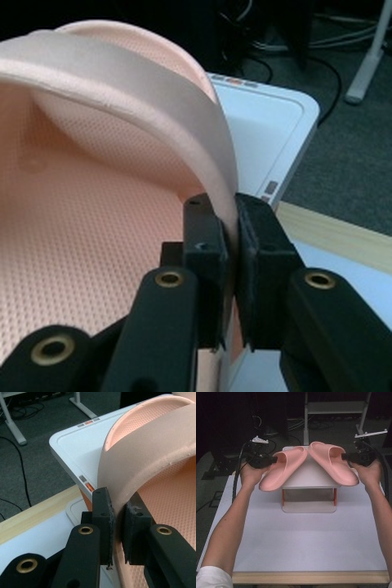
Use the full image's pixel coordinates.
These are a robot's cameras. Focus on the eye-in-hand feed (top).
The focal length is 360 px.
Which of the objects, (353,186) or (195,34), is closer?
(353,186)

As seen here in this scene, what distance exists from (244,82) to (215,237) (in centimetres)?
20.8

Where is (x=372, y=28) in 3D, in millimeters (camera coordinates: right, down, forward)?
(885, -838, 1785)

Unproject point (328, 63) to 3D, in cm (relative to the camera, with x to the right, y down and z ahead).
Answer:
(64.3, -64.5, 172.9)

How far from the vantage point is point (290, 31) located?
1.58 meters

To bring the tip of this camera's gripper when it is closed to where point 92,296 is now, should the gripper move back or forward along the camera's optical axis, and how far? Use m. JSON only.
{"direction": "forward", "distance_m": 0.037}

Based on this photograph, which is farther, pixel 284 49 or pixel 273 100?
pixel 284 49

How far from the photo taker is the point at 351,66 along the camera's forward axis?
5.537 ft

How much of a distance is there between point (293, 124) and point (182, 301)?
0.615ft

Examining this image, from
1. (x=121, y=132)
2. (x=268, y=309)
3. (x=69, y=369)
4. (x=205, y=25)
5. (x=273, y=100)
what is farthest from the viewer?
(x=205, y=25)

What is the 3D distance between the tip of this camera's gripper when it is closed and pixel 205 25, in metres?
1.49

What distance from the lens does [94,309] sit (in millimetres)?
146

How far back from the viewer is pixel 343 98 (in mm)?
1550

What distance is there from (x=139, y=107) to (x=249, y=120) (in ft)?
0.53

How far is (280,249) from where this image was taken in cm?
7.6

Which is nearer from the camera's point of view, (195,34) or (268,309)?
(268,309)

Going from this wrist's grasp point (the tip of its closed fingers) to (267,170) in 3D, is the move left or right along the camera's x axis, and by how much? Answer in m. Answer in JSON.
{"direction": "right", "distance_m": 0.034}

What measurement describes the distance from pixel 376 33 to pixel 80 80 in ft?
6.16

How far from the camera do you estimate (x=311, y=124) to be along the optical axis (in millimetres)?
224

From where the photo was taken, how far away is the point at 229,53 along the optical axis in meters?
1.68

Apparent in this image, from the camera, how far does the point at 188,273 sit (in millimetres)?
71

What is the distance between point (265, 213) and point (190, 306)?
4.0 centimetres

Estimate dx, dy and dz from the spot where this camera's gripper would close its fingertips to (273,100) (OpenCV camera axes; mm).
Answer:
(47, -72, 133)

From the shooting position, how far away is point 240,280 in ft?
0.29

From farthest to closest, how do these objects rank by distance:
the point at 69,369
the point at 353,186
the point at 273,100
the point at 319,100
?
the point at 319,100
the point at 353,186
the point at 273,100
the point at 69,369

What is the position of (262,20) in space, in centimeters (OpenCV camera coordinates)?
(34.3, -91.6, 185.2)

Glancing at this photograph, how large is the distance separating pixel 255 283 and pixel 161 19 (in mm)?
1518
